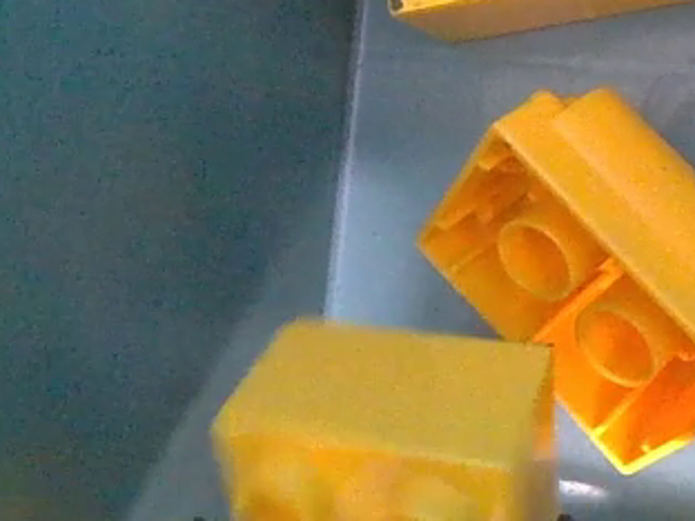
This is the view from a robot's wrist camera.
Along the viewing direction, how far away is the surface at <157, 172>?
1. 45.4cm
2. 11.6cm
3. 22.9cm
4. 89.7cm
2. 11.6cm
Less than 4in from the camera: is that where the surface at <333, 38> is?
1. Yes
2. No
2. No
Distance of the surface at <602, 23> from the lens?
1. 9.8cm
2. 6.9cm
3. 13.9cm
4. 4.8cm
3. 13.9cm
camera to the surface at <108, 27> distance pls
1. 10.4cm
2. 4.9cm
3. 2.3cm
1. 10.4cm
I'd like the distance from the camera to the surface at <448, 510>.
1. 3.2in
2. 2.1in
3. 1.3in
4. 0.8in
1. 3.2in
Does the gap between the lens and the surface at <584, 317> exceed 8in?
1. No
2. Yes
1. No
